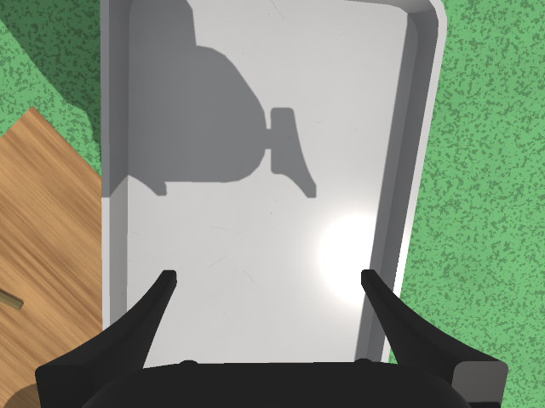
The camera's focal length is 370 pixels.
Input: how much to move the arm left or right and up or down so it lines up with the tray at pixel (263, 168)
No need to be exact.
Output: 0 centimeters left, 3 centimeters up.
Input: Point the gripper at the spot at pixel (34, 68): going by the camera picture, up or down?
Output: Up.
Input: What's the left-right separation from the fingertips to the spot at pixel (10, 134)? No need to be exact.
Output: 14 centimeters left.
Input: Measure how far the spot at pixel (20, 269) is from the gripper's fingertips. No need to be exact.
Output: About 17 centimeters.
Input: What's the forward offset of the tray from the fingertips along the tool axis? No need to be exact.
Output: About 6 centimeters.
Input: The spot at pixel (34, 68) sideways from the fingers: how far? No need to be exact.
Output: 12 centimeters left.
